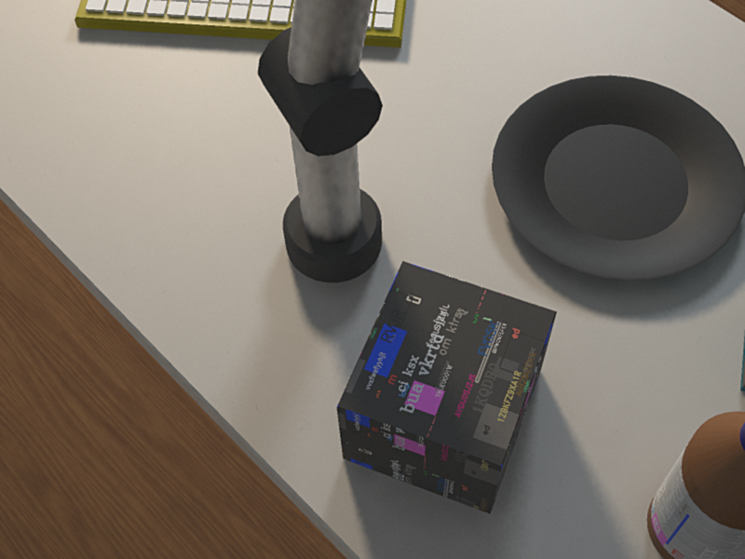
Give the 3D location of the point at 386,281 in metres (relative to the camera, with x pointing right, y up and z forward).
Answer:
(0.011, -0.002, 0.824)

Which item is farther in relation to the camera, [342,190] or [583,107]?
[583,107]

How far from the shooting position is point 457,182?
872mm

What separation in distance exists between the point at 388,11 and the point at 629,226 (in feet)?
0.977

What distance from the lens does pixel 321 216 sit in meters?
0.770

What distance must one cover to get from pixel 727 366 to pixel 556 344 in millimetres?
127

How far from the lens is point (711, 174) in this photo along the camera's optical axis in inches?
33.76

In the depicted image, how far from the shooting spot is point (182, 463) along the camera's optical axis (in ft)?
5.493

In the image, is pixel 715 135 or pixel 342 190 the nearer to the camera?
pixel 342 190

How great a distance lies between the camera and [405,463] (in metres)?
0.707

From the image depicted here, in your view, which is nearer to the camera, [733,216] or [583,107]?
[733,216]

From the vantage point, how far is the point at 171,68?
942 millimetres

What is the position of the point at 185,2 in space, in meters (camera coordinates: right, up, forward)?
(-0.172, 0.255, 0.960)

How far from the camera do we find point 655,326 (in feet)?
2.621

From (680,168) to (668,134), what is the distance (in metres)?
0.034

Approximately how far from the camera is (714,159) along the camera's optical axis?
2.832 feet

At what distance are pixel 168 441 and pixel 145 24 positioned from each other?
0.899m
